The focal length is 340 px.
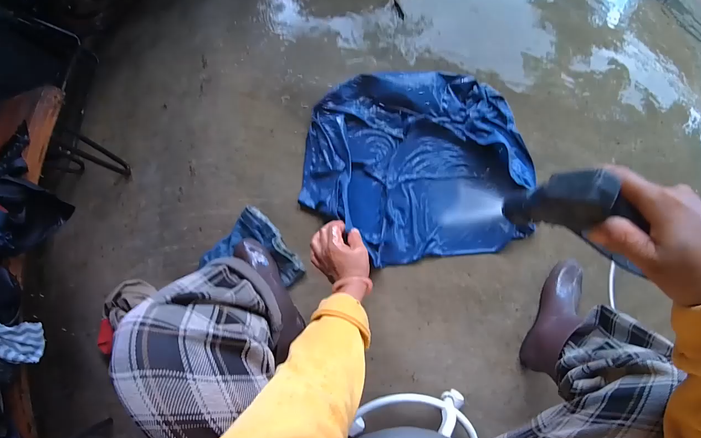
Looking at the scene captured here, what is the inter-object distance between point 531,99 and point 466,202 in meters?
0.327

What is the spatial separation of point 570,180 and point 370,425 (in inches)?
25.59

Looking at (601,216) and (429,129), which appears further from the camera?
(429,129)

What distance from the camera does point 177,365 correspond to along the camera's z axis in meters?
0.252

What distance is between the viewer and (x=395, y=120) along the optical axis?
0.745 m

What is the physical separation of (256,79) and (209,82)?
5.87 inches

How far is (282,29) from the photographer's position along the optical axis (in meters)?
0.843

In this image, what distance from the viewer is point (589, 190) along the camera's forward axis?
0.539 ft

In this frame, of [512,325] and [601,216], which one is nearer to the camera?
[601,216]

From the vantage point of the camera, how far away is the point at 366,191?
0.720 meters

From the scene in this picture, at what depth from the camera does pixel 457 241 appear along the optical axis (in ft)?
2.208

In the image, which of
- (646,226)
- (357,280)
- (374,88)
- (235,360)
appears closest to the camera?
(646,226)

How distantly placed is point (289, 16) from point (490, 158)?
68.8cm

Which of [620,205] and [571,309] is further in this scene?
[571,309]

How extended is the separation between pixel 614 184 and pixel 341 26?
33.75 inches

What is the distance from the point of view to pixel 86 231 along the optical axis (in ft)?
2.641

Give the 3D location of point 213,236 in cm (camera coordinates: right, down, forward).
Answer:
(-31.9, 3.6, 74.6)

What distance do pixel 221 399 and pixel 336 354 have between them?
160 mm

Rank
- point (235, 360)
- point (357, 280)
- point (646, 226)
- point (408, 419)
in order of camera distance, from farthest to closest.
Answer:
point (408, 419)
point (357, 280)
point (235, 360)
point (646, 226)

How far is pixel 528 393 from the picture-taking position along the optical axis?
22.84 inches

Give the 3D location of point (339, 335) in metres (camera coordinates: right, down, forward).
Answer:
(-0.015, 0.149, 0.421)

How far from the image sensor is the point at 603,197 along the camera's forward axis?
0.520 feet

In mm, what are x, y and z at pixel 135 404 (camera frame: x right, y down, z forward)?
(-198, 160, 226)
